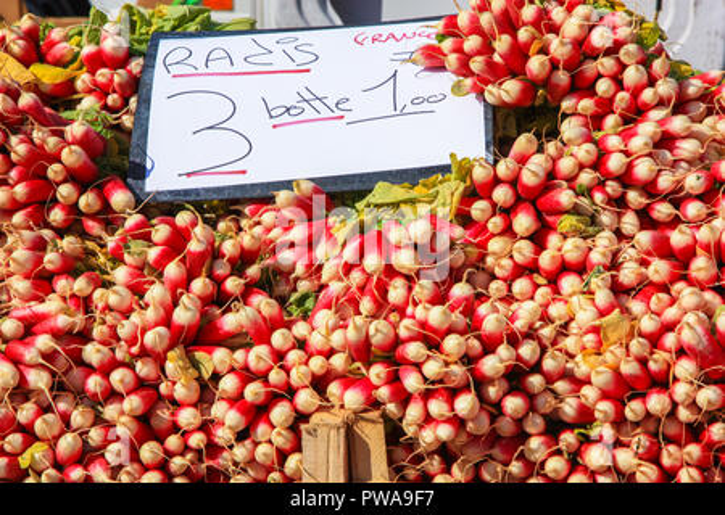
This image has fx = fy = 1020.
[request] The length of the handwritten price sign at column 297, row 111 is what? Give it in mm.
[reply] 285 millimetres
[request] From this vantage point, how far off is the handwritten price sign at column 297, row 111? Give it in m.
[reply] 0.833 metres
